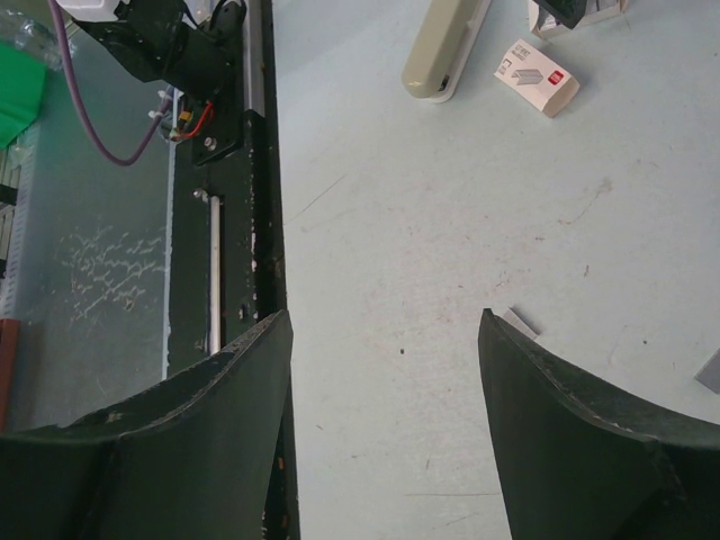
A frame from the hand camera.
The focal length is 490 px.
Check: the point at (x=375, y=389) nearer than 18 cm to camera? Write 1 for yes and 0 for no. 0
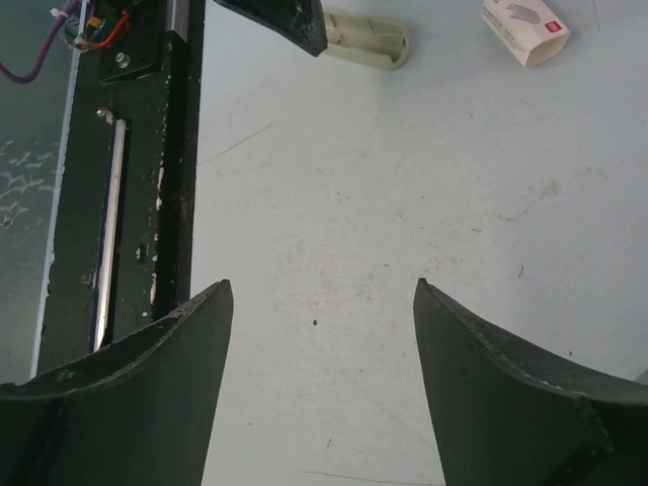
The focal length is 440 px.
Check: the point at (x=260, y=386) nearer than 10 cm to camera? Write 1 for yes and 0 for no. 0
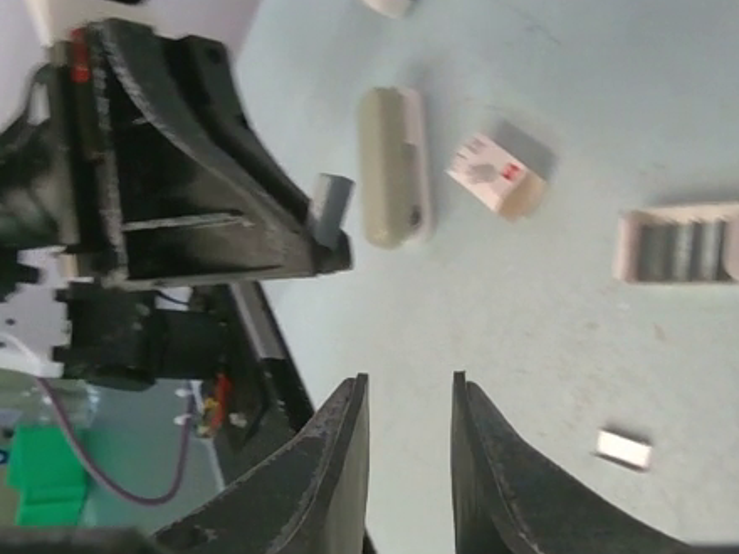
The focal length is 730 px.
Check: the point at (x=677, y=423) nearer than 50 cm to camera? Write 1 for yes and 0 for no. 1
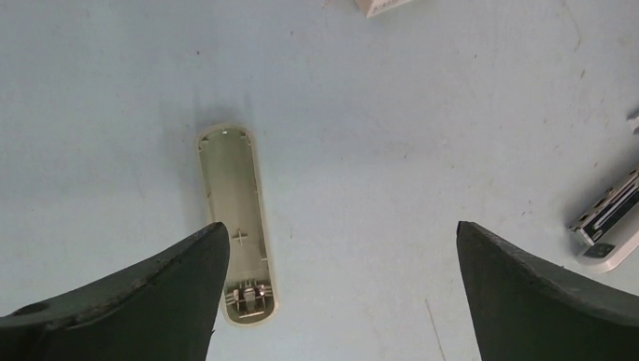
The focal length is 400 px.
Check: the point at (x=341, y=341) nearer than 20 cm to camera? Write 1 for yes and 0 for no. 0
